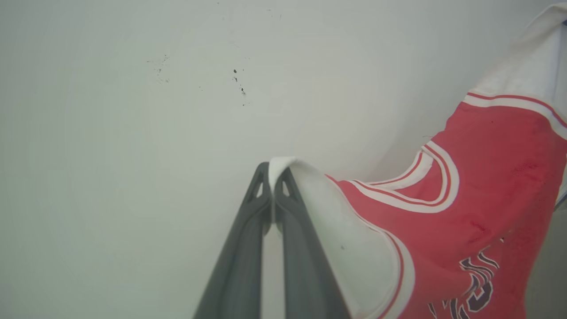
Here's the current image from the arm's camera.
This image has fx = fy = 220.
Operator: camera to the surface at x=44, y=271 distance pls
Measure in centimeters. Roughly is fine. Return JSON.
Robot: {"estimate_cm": 27}
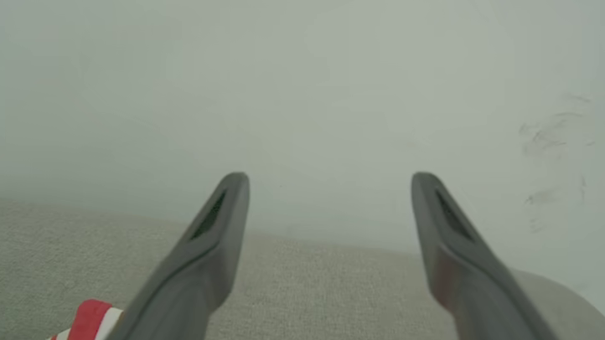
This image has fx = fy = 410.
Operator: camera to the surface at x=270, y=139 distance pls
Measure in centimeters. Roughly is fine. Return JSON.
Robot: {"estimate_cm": 56}
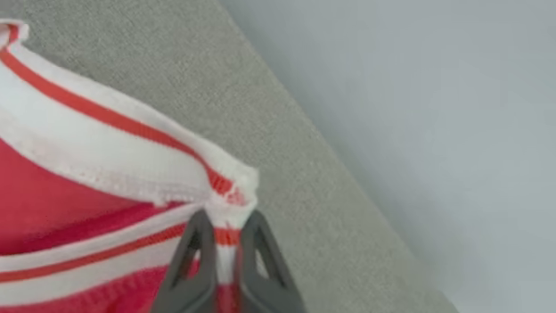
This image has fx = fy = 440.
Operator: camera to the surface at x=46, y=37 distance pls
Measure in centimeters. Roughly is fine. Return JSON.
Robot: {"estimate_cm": 21}
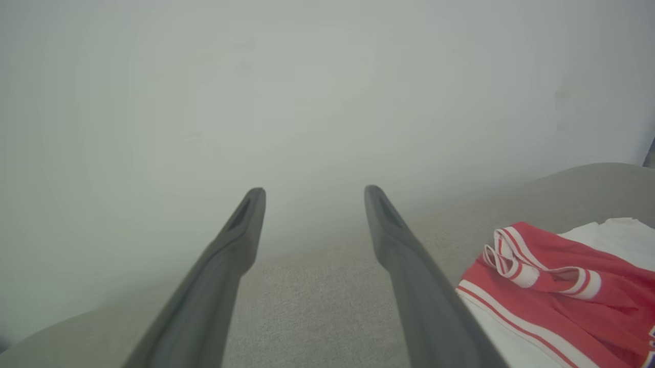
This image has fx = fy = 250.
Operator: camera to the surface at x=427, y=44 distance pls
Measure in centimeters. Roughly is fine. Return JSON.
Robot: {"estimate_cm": 46}
